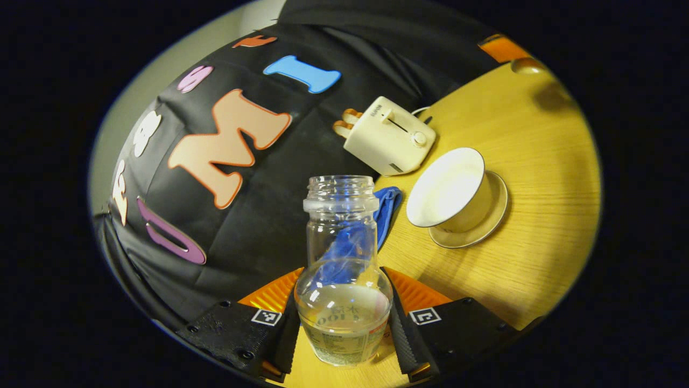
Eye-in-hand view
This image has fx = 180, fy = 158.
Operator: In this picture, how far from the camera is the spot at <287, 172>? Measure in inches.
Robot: approx. 17.0 in
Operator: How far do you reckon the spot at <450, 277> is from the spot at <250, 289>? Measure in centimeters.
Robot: approx. 56.9 cm
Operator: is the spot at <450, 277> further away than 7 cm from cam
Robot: yes
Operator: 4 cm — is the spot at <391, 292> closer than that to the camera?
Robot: no
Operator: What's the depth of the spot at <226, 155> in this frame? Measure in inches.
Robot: approx. 14.8 in
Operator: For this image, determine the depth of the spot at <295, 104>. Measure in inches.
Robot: approx. 16.9 in
